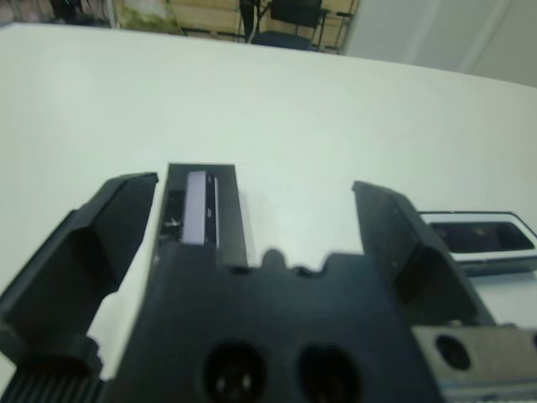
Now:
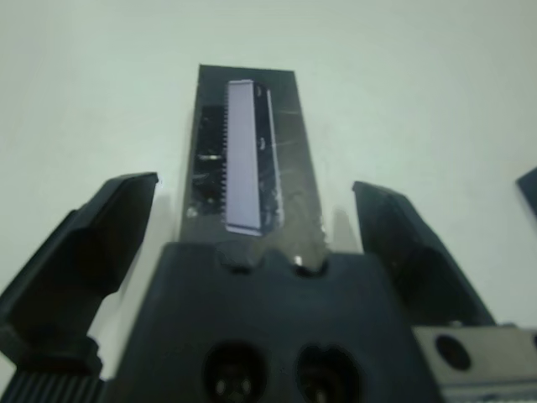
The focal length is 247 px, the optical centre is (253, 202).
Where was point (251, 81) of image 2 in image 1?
[204, 172]
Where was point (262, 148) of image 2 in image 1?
[208, 215]
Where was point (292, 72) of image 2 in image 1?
[233, 165]
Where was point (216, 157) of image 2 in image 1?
[177, 223]
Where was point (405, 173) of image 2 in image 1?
[314, 228]
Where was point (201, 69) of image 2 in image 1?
[170, 166]
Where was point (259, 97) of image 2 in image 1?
[209, 183]
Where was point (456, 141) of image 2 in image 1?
[351, 204]
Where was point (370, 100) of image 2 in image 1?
[292, 179]
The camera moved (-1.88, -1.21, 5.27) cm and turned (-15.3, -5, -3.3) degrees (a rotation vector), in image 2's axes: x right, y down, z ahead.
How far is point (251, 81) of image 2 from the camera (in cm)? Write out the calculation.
Same point in image 1: (204, 172)
Lens distortion: small
With the camera's turn undone = (204, 172) rotated by (15.3, 5, 3.3) degrees = (227, 100)
Disparity in x = 227 − 251 = -24 px
Pixels from centre = 227 − 253 = -26 px
Depth = (focal length × move right − pixels from centre × move ahead) ÷ disparity = (247 × (-1.88) − (-26) × 5.27) ÷ (-24) = (-464.36 − (-137.02)) ÷ (-24) = -327.34 ÷ (-24) = 13.6 cm
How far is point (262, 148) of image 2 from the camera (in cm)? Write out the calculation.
Same point in image 1: (208, 215)
Lens distortion: small
With the camera's turn undone = (208, 215) rotated by (15.3, 5, 3.3) degrees = (231, 146)
Disparity in x = 231 − 262 = -31 px
Pixels from centre = 231 − 253 = -22 px
Depth = (focal length × move right − pixels from centre × move ahead) ÷ disparity = (247 × (-1.88) − (-22) × 5.27) ÷ (-31) = (-464.36 − (-115.94)) ÷ (-31) = -348.42 ÷ (-31) = 11.2 cm
